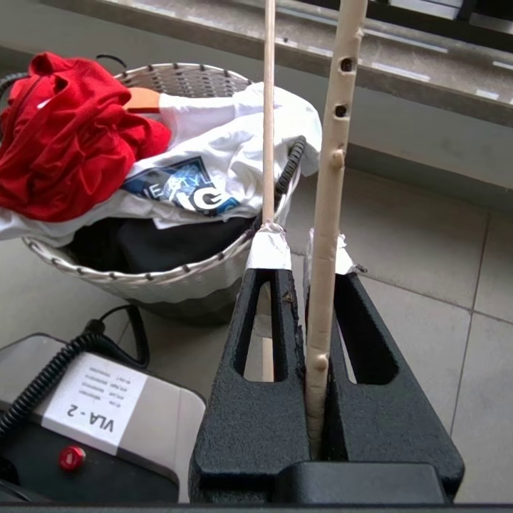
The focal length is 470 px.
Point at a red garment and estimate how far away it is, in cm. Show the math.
Location: (75, 141)
Edge pixels: (1, 206), (119, 83)
Span in pixels = sqrt((119 - 1)^2 + (206 - 83)^2) = 170 px
True span ≈ 20.5 cm
Distance from the camera = focal length * true span / span in pixels = 470 * 20.5 / 170 = 56.7 cm
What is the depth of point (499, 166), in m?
0.847
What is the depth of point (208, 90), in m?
0.694
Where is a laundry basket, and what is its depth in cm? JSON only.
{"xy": [187, 293], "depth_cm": 59.7}
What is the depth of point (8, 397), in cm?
56.4
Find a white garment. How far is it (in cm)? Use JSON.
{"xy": [189, 186], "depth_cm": 58.9}
